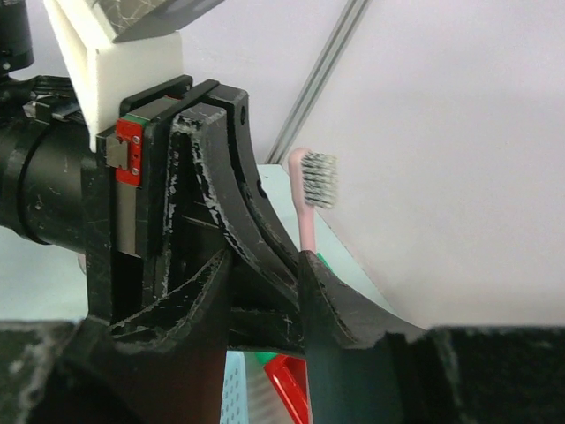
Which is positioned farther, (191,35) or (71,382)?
(191,35)

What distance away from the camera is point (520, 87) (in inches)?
23.43

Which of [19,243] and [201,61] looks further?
[201,61]

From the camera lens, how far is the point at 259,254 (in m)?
0.14

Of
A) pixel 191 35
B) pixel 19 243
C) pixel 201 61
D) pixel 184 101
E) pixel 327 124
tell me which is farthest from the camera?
pixel 327 124

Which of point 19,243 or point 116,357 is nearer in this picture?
point 116,357

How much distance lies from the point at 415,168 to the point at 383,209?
0.11 m

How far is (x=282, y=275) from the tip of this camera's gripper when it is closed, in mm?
10

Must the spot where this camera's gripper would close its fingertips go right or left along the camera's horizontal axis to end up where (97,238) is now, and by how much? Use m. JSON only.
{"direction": "left", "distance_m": 0.054}

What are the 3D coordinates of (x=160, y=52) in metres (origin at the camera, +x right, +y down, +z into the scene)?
(-0.042, -0.055, 0.128)

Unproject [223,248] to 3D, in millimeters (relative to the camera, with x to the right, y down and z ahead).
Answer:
(-22, 14, 140)

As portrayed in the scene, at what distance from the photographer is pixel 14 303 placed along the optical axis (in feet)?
1.47

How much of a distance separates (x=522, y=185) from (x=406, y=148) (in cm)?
20.8

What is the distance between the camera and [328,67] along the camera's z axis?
2.791 feet

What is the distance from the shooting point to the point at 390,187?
77.0 cm

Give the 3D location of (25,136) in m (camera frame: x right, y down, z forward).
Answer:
(-0.094, -0.027, 0.133)

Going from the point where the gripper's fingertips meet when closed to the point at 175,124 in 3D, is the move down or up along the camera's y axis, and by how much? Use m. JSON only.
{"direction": "up", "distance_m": 0.044}

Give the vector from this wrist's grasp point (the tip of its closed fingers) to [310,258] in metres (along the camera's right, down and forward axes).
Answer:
(0.017, -0.002, -0.018)

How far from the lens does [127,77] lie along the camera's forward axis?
0.376 ft

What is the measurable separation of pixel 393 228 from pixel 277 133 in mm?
380

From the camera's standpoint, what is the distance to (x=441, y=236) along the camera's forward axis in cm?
70.2

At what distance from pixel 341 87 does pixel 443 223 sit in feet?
1.19

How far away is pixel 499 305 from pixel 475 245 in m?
0.10

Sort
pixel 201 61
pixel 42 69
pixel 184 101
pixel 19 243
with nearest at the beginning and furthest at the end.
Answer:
pixel 184 101 < pixel 19 243 < pixel 42 69 < pixel 201 61

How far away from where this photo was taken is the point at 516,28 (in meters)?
0.59

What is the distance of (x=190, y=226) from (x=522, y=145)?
625 millimetres

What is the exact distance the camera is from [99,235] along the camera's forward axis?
0.12 meters
